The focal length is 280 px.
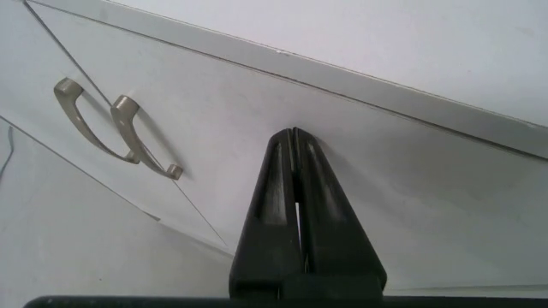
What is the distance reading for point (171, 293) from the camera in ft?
2.66
